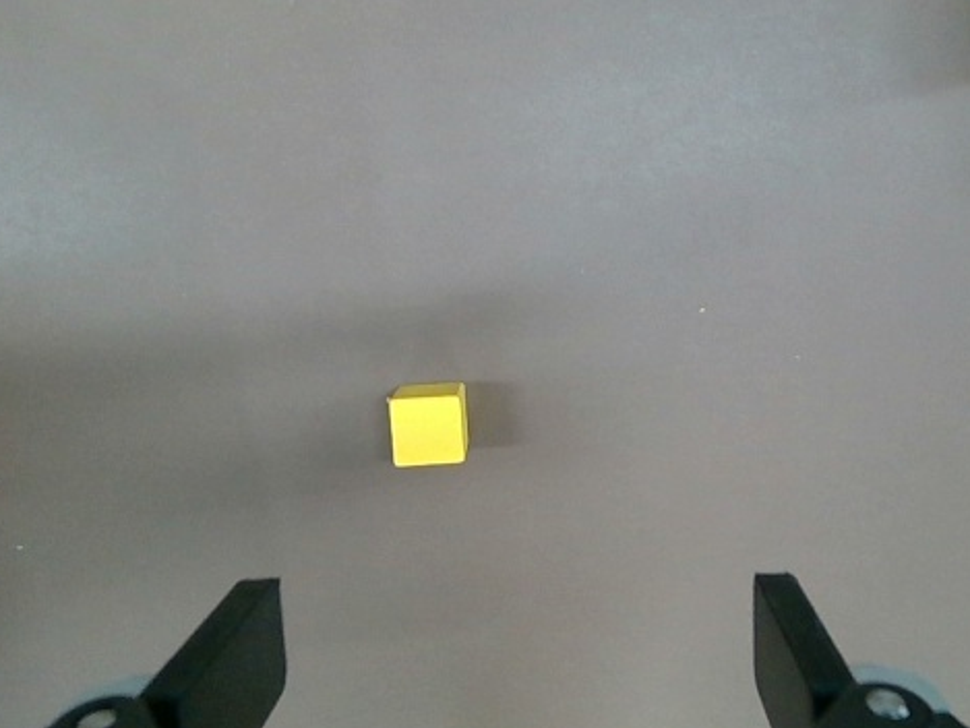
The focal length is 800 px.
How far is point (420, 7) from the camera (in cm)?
56.8
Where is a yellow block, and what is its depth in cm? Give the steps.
Position in the image: (431, 435)
Opposite edges: (425, 386), (431, 464)
Size in the image = √((431 - 425)² + (464 - 386)²) = 78 px
Physical size ≈ 5.6 cm
Depth = focal length · physical size / size in the image = 800 · 5.6 / 78 = 57.4 cm
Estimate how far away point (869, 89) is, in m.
0.58
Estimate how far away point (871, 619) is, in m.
0.63
